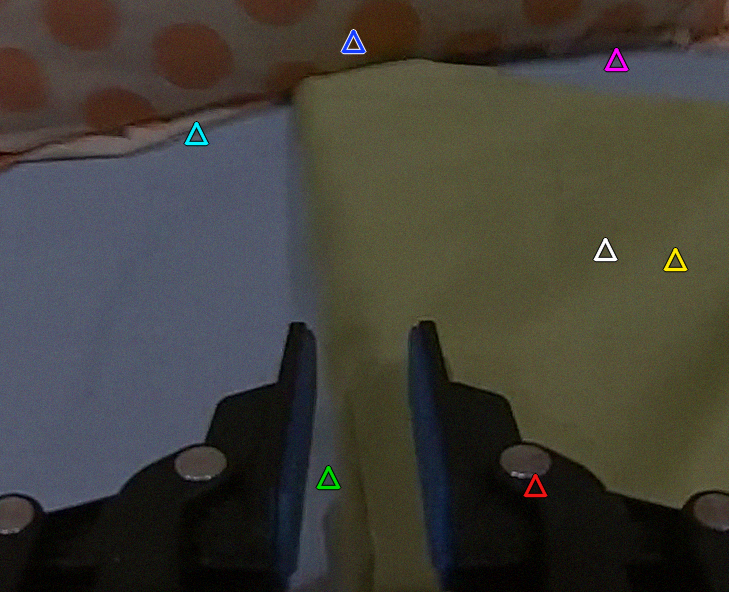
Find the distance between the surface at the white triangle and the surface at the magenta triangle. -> 13.8 cm
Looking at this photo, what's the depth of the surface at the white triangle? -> 16.2 cm
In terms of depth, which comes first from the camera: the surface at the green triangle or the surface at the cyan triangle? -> the surface at the green triangle
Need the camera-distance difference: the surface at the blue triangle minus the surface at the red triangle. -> 14.3 cm
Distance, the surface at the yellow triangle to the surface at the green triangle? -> 10.6 cm
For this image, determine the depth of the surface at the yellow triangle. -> 15.7 cm
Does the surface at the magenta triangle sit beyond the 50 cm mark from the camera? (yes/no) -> no
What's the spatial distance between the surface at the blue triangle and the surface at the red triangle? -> 18.8 cm
